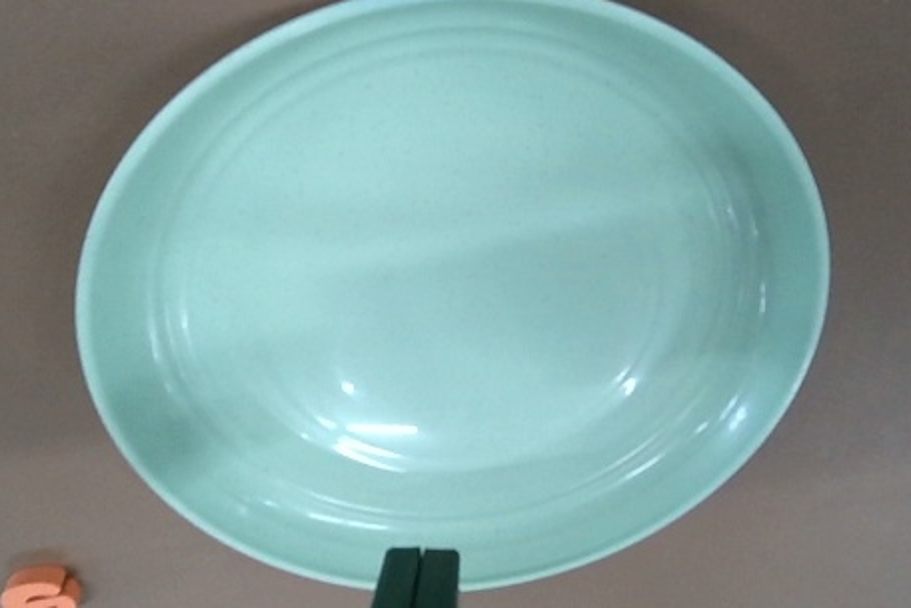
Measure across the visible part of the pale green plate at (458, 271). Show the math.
True span ~ 18.8 cm
Edge pixels: (78, 285), (826, 285)
Span in the image = 826 - 78 = 748 px
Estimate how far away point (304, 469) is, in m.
0.252
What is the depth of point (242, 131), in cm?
18.3
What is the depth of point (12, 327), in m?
0.219
